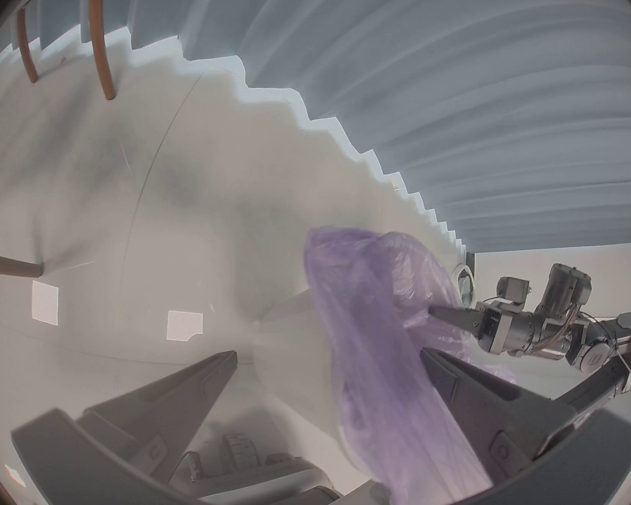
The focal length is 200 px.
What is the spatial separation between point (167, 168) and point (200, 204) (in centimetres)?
11.7

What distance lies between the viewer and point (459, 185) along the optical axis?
31.55 inches

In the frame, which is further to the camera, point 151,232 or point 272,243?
point 272,243

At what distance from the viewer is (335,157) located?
2.221 feet

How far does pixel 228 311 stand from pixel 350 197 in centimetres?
55.3

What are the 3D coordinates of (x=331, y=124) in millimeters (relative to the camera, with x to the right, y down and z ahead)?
(55, -480, 666)

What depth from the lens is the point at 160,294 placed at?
35.8 centimetres

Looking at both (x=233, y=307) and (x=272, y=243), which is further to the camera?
(x=272, y=243)

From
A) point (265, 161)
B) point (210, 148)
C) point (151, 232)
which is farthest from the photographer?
point (265, 161)

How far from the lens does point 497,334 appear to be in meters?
0.160

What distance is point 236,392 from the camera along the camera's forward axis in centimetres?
43.2

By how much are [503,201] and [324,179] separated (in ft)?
3.110

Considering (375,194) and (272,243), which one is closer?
(272,243)

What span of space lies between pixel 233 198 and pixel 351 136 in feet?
1.613

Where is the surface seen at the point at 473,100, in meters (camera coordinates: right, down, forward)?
(0.410, -0.404, 0.348)

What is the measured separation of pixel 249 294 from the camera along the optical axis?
1.575 ft

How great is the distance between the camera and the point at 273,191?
1.737 ft

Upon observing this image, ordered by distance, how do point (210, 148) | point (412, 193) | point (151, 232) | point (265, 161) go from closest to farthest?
point (151, 232), point (210, 148), point (265, 161), point (412, 193)

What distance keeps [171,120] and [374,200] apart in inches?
29.29

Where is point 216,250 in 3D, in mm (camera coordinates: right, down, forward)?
(-231, -5, 437)

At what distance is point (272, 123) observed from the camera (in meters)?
0.533

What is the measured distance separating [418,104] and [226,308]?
762mm

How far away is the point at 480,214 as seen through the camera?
0.925 m
